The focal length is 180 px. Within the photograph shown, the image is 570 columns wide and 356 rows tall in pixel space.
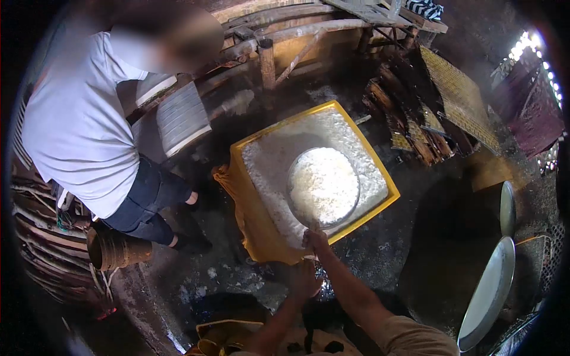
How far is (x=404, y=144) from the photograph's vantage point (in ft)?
2.699

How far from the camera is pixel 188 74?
1.890ft

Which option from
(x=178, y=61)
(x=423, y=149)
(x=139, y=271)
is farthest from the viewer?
(x=139, y=271)

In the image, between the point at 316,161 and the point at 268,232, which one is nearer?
the point at 316,161

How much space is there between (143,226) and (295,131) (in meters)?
0.752

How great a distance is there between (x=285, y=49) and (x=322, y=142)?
3.174 feet

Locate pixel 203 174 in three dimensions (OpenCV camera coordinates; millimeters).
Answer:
(-686, -45, 1322)

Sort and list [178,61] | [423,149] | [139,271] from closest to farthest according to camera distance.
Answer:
[178,61] < [423,149] < [139,271]

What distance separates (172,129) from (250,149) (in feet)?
1.535

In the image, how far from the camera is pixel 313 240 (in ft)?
1.851

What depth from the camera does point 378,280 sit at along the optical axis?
1.111 meters

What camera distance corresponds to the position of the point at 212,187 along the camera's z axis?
132.2cm

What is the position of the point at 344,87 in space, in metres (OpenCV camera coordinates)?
(0.508, -0.877, 1.532)

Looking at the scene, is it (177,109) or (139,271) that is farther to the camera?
(139,271)

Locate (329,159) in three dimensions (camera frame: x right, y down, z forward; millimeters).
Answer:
(138, -73, 652)

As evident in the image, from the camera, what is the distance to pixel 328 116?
823 millimetres

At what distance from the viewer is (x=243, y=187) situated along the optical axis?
0.766 m

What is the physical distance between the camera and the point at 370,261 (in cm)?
117.6

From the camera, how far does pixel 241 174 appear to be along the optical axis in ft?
2.500

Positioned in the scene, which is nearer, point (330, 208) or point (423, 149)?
point (330, 208)

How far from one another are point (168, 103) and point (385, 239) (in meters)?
1.754

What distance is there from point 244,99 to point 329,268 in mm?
915

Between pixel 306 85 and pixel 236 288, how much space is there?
1765mm
